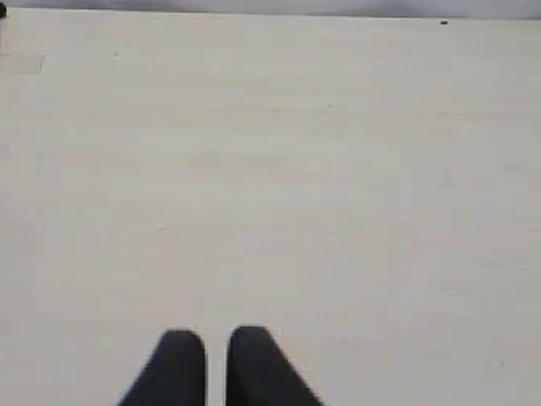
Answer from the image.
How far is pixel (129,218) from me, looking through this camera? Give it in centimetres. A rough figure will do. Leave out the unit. 45
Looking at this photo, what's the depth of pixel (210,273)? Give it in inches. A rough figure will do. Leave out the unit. 16
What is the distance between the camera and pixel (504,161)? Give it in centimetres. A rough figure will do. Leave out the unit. 52
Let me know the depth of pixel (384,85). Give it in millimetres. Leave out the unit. 596
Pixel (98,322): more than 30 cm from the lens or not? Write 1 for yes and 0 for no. 1
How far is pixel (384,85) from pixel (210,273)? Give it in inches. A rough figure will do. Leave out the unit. 10
